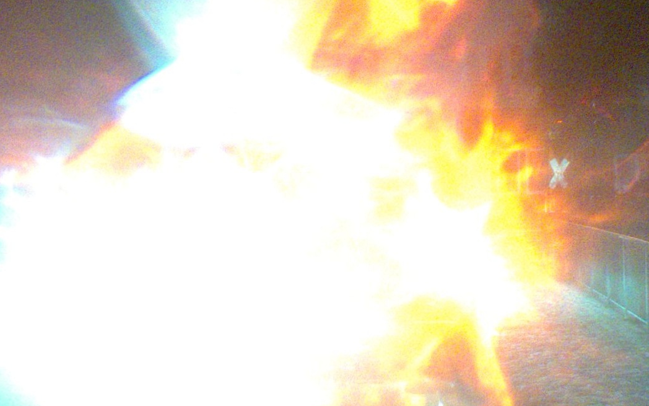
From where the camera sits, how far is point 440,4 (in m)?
73.1

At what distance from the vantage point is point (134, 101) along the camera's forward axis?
60.5 meters

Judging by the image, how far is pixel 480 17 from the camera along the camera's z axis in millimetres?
72702

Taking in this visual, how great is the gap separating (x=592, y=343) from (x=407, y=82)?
52794 mm

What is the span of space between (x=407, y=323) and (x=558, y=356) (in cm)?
593

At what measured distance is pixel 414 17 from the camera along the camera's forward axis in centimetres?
7320

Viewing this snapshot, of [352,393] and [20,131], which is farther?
[20,131]

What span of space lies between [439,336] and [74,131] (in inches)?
2433

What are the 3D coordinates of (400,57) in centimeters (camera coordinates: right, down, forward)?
(264, -499, 7333)

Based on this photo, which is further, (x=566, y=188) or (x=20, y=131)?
(x=20, y=131)

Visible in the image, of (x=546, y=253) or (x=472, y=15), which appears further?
(x=472, y=15)

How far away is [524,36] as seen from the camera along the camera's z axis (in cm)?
7225

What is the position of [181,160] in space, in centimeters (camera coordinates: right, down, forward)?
(-496, -148, 7394)

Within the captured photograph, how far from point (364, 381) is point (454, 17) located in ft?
198

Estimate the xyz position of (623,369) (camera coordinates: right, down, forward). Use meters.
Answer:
(2.46, 1.36, 17.40)

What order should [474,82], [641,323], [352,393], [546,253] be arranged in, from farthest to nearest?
1. [474,82]
2. [546,253]
3. [641,323]
4. [352,393]

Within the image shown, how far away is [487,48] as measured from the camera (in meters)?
72.6

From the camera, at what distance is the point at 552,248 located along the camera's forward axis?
5004 centimetres

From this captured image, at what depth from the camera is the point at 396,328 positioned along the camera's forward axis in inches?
521

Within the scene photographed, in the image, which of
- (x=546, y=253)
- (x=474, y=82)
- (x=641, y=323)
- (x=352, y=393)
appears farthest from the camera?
(x=474, y=82)

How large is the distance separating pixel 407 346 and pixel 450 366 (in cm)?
30

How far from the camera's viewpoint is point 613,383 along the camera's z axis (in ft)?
52.5

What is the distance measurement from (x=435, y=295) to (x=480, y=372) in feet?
1.82
